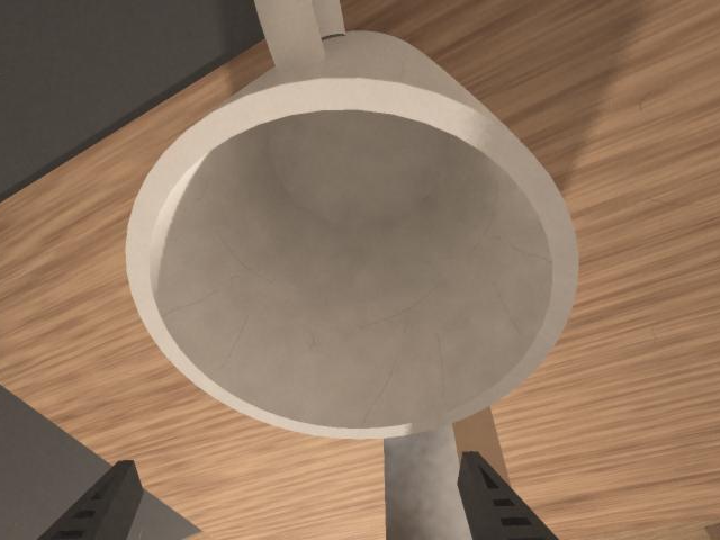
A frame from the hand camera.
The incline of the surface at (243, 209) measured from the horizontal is 87 deg.
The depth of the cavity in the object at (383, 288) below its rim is 10.1 centimeters.
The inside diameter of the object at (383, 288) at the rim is 8.4 centimeters.
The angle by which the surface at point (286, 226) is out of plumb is 4 deg.
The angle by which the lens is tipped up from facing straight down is 35 deg.
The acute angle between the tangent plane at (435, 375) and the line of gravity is 2 deg.
